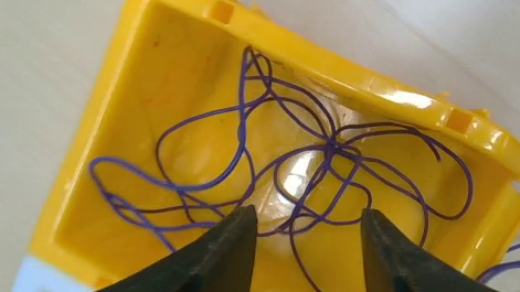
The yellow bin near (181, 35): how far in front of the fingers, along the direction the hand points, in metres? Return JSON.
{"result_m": 0.069}
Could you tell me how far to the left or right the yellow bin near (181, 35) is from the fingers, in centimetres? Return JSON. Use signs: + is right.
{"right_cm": -5.2}
